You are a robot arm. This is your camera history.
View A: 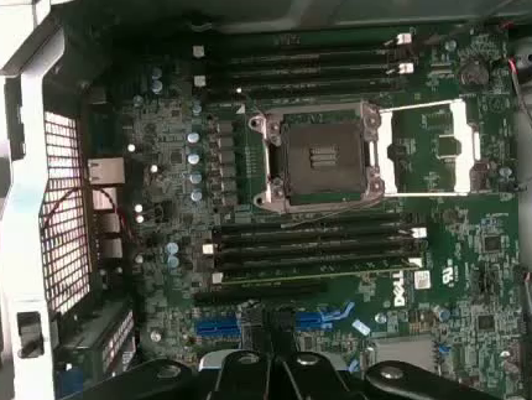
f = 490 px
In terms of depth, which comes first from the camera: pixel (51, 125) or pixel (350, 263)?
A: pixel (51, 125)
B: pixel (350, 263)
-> A
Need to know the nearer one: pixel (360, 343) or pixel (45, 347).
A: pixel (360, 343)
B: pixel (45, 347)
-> B
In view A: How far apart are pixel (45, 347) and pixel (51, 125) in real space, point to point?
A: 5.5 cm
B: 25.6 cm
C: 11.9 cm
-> C
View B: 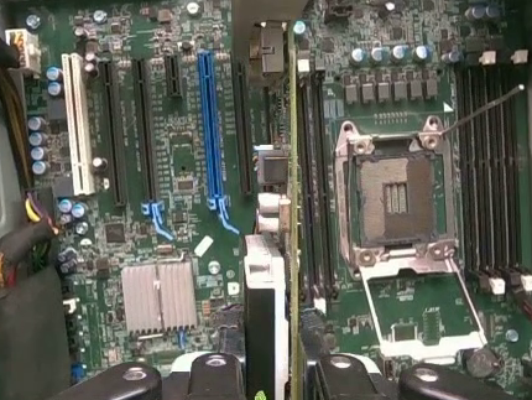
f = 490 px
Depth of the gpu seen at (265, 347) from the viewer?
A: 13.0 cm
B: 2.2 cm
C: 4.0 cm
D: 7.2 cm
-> A
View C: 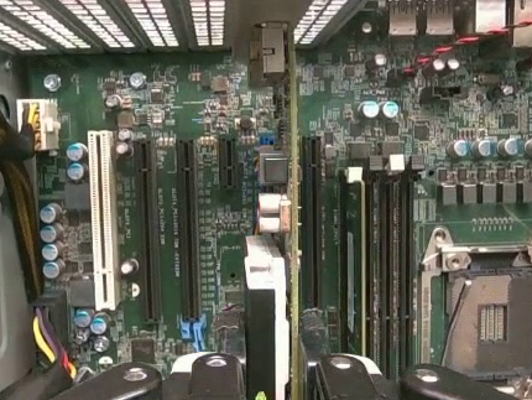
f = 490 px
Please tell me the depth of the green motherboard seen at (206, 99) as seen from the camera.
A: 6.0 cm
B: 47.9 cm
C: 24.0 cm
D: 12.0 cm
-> C
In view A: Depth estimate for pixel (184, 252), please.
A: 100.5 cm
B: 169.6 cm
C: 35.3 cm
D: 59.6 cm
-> C
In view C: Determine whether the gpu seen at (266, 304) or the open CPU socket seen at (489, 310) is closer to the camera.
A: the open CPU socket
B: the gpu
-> B
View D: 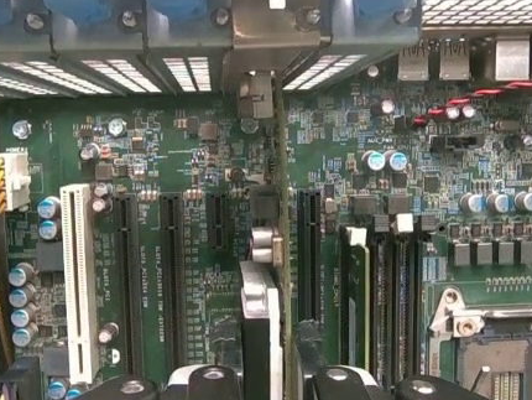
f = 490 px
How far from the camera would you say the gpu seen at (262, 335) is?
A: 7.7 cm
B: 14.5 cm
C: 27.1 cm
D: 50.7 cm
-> B
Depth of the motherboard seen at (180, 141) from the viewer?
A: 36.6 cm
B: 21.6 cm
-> B
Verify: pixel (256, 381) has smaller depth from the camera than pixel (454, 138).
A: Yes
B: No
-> A
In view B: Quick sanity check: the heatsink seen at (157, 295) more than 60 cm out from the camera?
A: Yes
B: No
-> B
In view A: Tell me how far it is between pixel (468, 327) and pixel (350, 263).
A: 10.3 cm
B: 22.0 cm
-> A
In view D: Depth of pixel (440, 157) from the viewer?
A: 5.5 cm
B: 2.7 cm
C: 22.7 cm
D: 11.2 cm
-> C
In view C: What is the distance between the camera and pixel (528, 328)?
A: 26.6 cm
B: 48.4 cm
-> A
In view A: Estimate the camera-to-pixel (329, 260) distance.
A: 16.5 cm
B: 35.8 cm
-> B
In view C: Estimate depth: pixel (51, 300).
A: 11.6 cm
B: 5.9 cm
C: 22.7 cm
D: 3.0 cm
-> C
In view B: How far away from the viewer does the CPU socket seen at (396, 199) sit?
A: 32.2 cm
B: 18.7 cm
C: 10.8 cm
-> A
